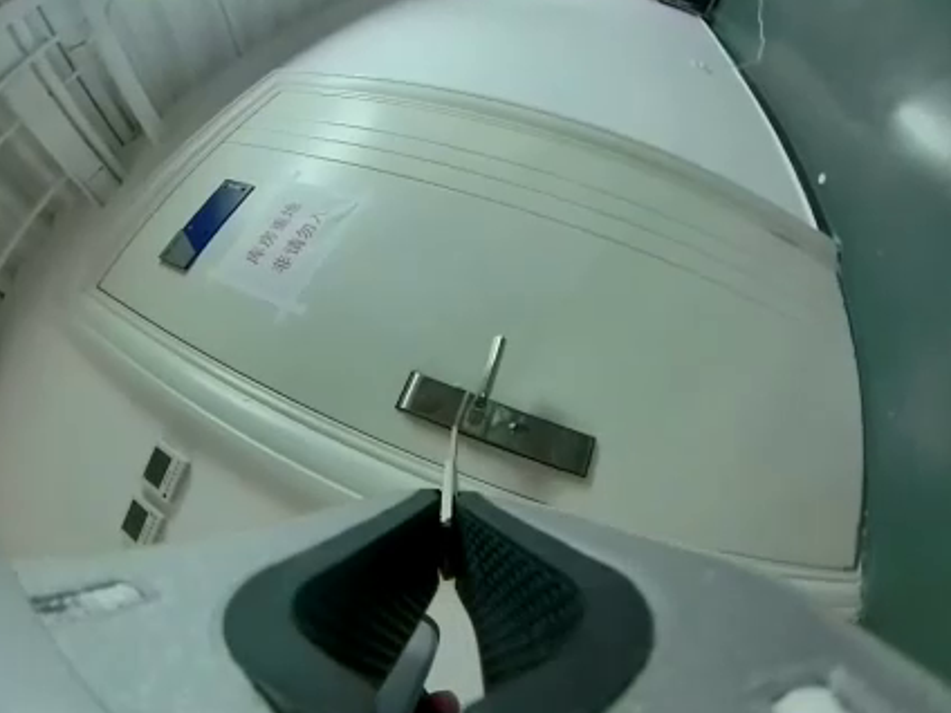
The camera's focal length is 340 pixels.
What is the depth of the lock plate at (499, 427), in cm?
56.6
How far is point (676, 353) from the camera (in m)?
0.60
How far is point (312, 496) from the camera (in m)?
0.47
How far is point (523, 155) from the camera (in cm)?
81.2
